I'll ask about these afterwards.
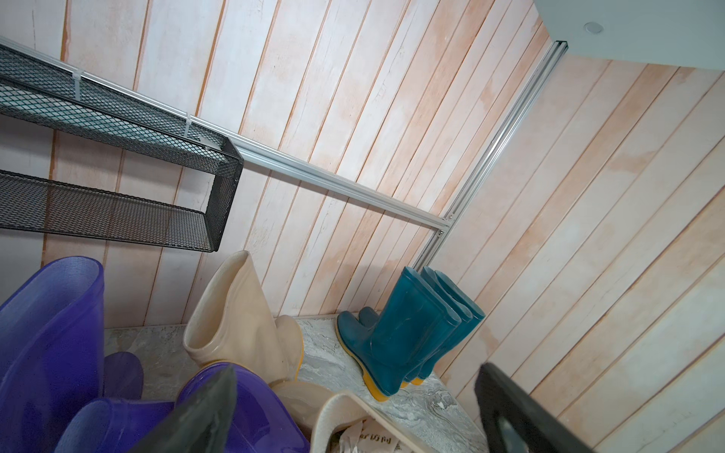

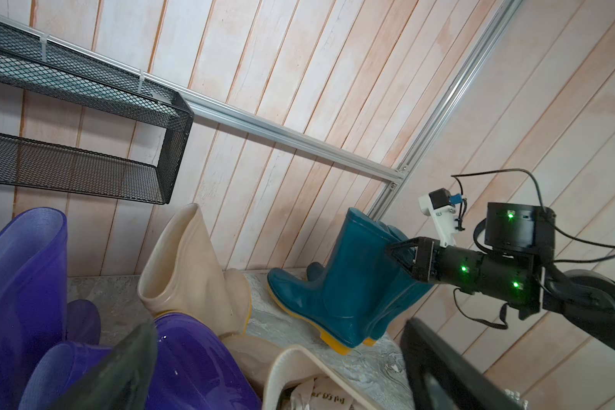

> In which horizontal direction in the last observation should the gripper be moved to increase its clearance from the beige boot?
Right.
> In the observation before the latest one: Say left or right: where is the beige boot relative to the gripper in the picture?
Left.
